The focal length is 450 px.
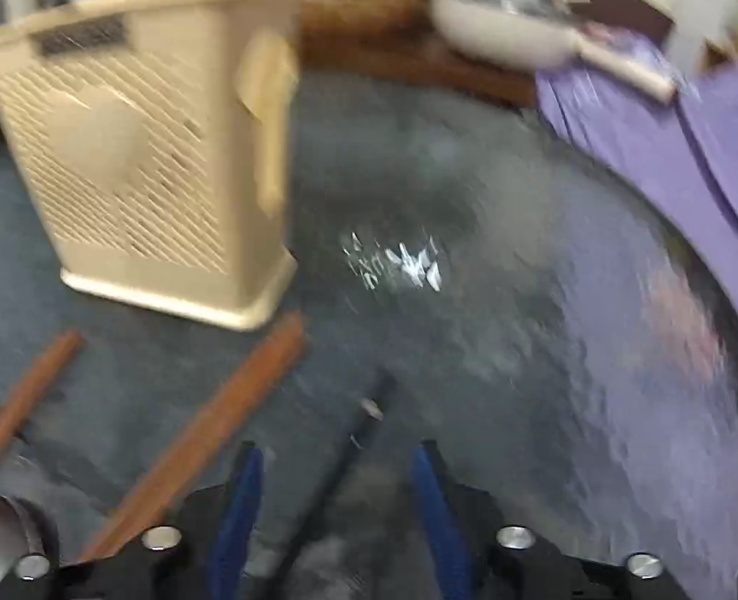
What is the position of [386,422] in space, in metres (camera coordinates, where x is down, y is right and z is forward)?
(0.052, 0.008, 0.188)

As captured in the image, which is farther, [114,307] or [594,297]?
[594,297]

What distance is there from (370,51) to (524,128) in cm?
33.6

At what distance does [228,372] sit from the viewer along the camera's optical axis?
0.199 meters

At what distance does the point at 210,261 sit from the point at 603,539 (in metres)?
0.213

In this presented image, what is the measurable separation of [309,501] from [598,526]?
0.407 feet

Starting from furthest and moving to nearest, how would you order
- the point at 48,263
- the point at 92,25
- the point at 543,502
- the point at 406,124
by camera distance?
the point at 406,124 → the point at 48,263 → the point at 543,502 → the point at 92,25

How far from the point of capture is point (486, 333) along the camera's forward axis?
23.3 cm

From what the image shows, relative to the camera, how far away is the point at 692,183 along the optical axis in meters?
0.520

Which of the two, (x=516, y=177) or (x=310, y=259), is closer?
(x=310, y=259)

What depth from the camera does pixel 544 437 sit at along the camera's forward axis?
0.621 ft

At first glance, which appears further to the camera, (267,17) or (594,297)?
(594,297)

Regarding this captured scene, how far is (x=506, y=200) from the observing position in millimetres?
338

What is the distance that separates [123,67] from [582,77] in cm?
72.2

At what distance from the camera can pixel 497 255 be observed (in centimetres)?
28.4

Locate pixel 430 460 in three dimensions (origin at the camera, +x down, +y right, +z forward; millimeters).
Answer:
(39, 16, 105)

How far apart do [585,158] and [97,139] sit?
45.3cm

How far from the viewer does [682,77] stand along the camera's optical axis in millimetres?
548

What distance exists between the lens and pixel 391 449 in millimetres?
179

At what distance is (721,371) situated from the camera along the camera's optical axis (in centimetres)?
23.0

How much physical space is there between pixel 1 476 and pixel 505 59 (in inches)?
31.44

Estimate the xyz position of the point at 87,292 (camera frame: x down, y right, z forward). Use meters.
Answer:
(-0.007, -0.164, 0.228)

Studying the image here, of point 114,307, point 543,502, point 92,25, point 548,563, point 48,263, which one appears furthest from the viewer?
point 48,263
